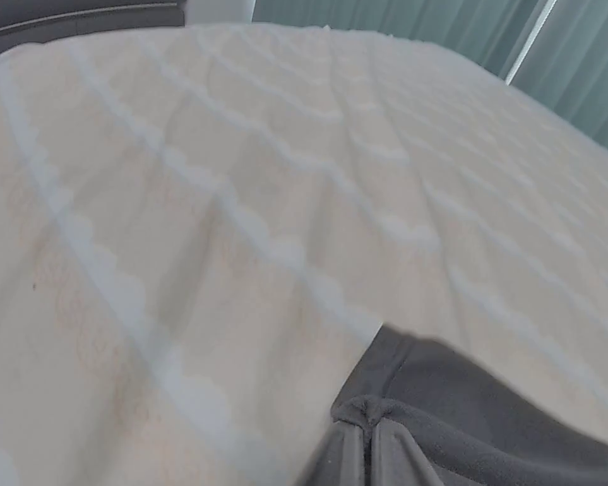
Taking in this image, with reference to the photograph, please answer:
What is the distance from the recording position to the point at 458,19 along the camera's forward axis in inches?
46.43

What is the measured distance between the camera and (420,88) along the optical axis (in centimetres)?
47.2

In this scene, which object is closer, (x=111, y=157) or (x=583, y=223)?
(x=111, y=157)

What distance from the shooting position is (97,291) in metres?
0.133

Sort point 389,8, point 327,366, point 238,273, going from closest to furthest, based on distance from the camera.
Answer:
point 327,366
point 238,273
point 389,8

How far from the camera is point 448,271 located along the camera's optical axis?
0.185 metres

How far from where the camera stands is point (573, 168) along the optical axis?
0.443m

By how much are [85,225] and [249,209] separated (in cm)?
8.8

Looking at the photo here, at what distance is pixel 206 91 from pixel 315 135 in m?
0.118

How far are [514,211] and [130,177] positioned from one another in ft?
1.012

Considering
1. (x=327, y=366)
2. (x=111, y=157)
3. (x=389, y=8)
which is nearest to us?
(x=327, y=366)

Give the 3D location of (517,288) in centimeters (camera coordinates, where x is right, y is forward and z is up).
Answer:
(14.2, 18.8, -3.0)

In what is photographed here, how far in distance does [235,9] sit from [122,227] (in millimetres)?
2155

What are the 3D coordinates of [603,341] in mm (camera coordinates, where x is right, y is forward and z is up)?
(215, 169, -71)

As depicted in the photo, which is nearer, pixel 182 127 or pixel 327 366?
pixel 327 366

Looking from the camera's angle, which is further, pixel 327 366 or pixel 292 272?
pixel 292 272

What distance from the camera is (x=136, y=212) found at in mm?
171

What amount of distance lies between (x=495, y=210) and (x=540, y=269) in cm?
6.8

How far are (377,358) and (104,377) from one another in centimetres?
10.8

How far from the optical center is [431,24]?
127.1 centimetres

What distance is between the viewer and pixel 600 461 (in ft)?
0.334

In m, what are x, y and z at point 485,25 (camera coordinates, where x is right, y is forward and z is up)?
(0.739, 1.117, 0.959)

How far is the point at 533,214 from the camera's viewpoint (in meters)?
0.270
